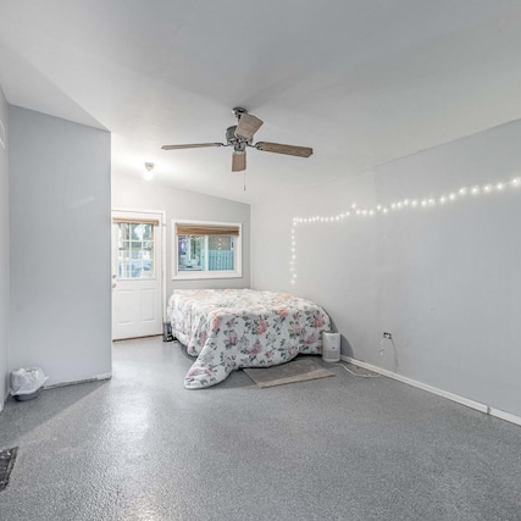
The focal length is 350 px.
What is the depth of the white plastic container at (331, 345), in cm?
416.0
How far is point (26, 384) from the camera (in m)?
2.990
